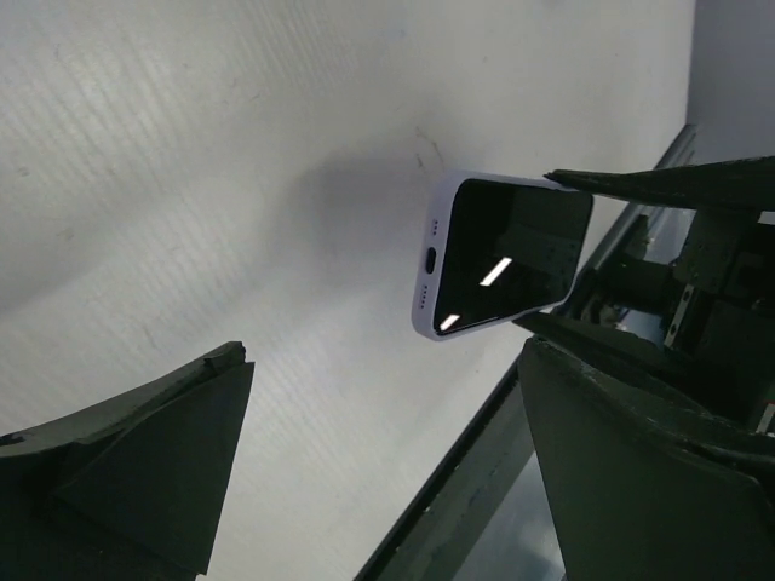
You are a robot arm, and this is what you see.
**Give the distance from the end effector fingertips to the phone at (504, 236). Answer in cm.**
10.6 cm

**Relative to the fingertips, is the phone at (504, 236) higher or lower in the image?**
higher

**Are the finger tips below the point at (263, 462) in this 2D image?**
no

